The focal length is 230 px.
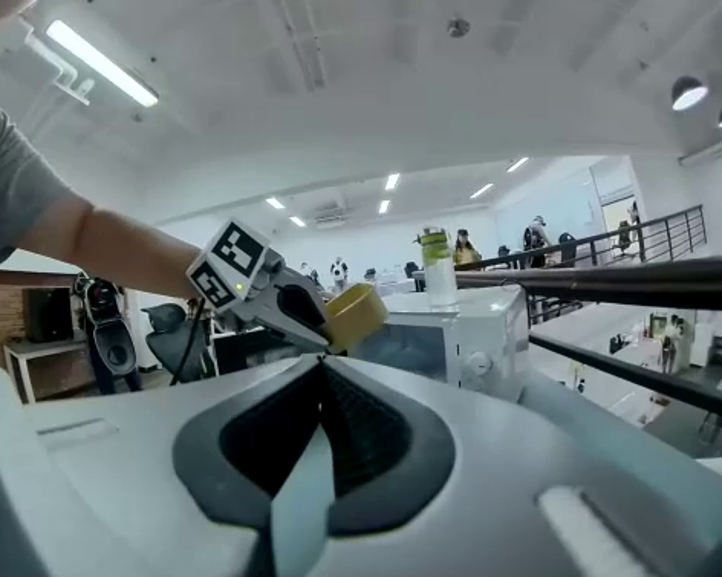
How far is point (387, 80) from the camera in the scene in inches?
88.24

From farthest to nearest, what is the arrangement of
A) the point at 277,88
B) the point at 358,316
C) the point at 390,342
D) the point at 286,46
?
1. the point at 277,88
2. the point at 286,46
3. the point at 390,342
4. the point at 358,316

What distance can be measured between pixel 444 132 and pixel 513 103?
49.45 inches

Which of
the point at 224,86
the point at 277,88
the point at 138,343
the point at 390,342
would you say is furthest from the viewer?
the point at 138,343

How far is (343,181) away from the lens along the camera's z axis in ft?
8.231

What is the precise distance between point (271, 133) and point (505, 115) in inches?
123.53

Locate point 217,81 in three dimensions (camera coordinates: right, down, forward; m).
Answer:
(-1.606, -2.360, 1.684)

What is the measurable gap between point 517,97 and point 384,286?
3963 millimetres

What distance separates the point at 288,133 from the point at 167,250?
2864mm

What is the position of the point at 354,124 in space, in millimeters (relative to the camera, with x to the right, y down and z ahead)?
(-26, -1944, 2346)

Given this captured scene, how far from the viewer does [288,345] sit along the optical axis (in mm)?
591

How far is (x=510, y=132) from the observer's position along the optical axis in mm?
2417

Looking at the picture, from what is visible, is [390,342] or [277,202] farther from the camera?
[277,202]

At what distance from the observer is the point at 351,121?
2.338 meters

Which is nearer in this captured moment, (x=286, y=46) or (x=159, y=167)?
(x=286, y=46)

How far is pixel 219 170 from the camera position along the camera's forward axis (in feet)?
7.826

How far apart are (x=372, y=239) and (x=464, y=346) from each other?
16.945 feet

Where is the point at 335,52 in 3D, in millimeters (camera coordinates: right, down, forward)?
(-182, -2668, 1814)

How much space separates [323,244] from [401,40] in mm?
4298

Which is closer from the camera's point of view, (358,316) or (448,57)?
(358,316)

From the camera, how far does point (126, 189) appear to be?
2113mm

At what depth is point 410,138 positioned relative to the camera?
2.400 m

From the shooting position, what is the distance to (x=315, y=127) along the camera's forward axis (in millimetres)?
2336
